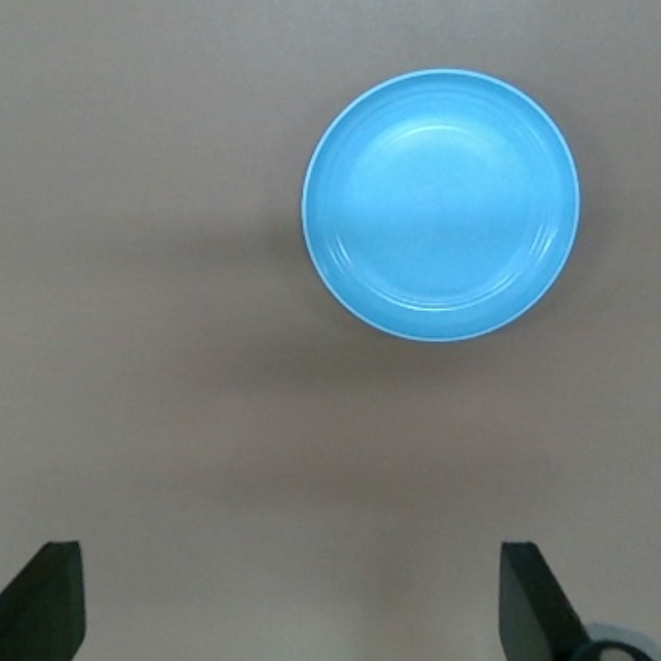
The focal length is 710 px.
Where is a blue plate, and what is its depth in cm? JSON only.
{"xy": [439, 185], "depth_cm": 51.9}
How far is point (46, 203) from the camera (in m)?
0.54
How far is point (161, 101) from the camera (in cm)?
51.5
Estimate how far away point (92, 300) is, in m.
0.56
